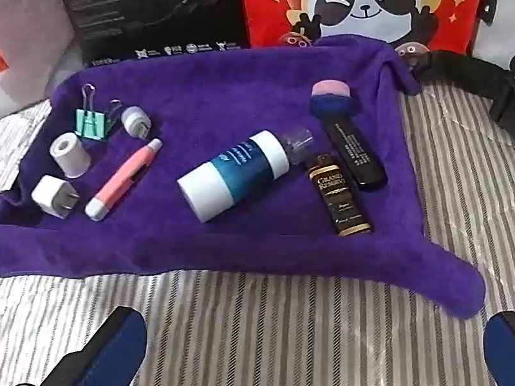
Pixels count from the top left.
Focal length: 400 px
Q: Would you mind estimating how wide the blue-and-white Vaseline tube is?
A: 36 millimeters
